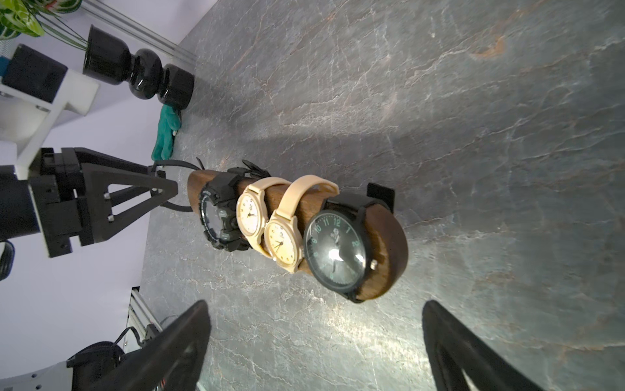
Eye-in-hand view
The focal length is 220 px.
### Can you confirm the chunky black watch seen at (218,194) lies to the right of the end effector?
nope

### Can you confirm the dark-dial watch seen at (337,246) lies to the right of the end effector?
yep

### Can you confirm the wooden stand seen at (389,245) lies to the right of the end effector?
yep

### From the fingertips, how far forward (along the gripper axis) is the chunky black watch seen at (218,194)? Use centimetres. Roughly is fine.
9

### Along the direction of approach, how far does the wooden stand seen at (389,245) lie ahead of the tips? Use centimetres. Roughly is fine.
2

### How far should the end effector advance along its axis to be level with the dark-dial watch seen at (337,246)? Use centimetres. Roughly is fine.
3

